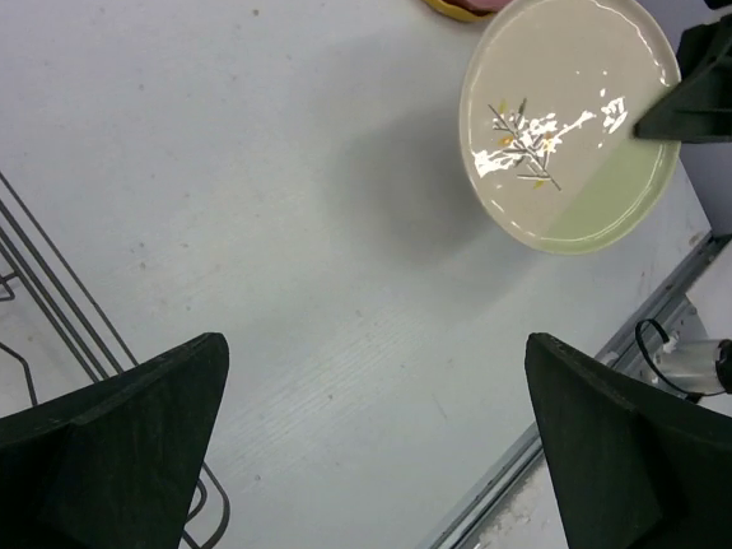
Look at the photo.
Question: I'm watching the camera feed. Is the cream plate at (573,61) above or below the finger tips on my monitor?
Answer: above

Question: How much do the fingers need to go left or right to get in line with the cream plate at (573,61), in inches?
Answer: right by 5.6 inches

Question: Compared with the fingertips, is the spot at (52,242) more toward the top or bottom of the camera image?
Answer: top

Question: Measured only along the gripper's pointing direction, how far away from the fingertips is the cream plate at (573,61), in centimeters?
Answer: approx. 28.5 centimeters

